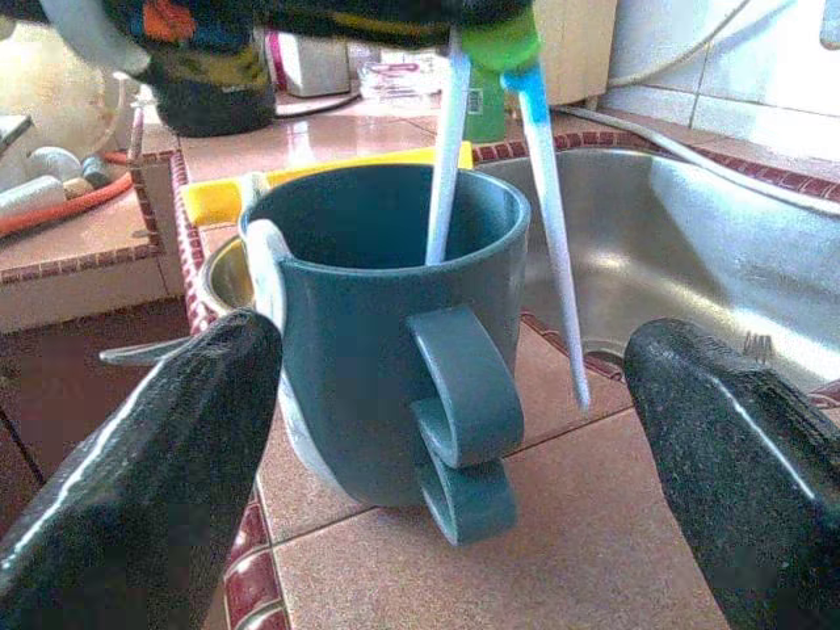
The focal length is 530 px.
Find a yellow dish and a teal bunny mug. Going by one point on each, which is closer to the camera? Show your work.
Yellow dish: at (211, 202), depth ≈ 23.7 cm
Teal bunny mug: at (400, 407), depth ≈ 13.4 cm
Compare the depths: 13.4 < 23.7
Closer: teal bunny mug
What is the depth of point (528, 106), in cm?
15.3
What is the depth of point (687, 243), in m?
0.53
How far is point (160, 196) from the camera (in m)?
0.62
